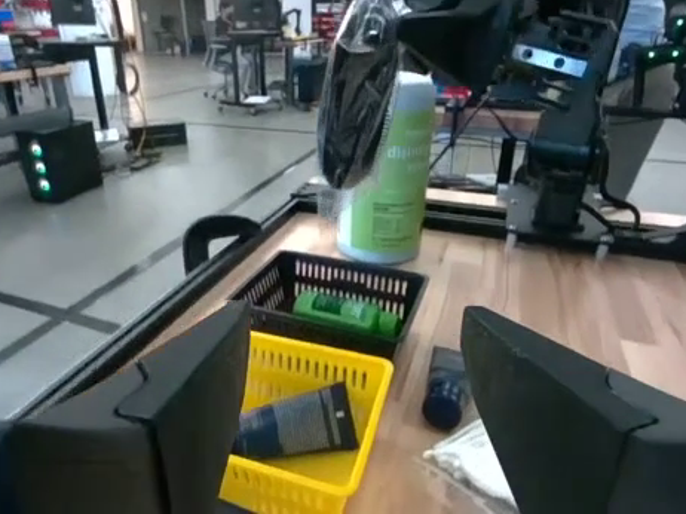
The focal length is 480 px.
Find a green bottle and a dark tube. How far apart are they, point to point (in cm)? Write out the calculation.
Green bottle: pixel (339, 309), depth ≈ 44.7 cm
Dark tube: pixel (297, 424), depth ≈ 32.3 cm
Offset across the image ≈ 7.1 cm
Depth offset = 44.7 − 32.3 = 12.4 cm
Total distance = √(offset across the image² + depth offset²) = √(7.1² + 12.4²) = 14.3 cm
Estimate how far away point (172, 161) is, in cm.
413.5
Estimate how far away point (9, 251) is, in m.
2.581
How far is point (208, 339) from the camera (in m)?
0.086
